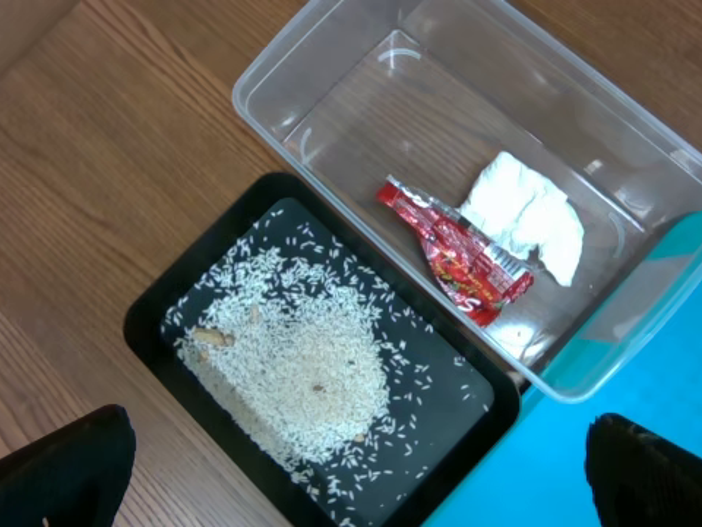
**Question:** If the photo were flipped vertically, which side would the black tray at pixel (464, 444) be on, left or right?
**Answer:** right

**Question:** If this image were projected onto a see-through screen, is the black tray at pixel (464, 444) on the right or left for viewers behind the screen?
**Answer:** left

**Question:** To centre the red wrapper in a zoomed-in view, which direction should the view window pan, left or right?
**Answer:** right

